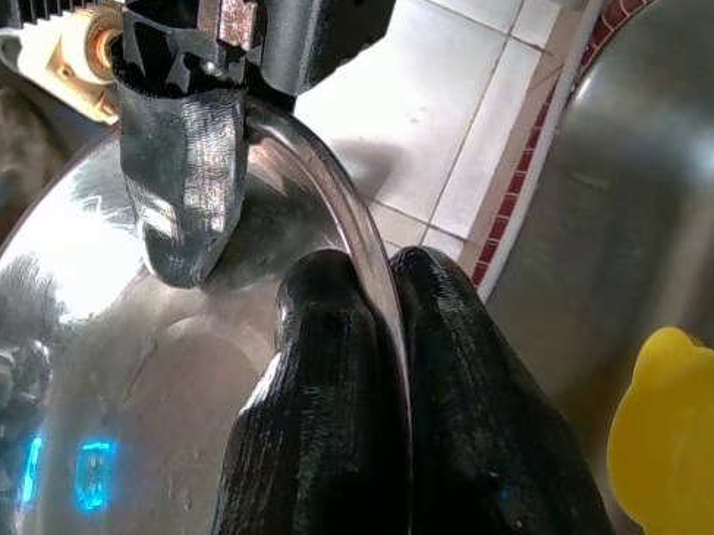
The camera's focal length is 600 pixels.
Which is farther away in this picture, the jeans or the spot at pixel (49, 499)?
No jeans in view, so I can't say.
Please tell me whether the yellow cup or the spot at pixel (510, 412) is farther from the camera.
the yellow cup
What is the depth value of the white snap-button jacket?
No white snap-button jacket in view, so I can't say.
